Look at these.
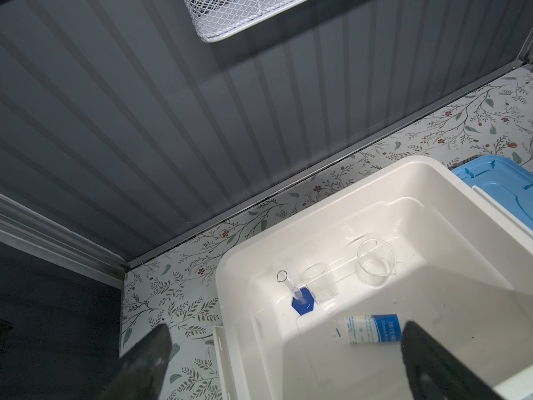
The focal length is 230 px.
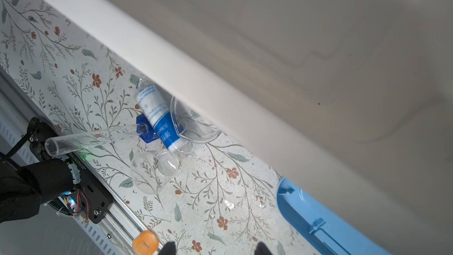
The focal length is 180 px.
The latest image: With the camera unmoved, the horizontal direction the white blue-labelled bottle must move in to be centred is right.
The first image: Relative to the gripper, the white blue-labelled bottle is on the right.
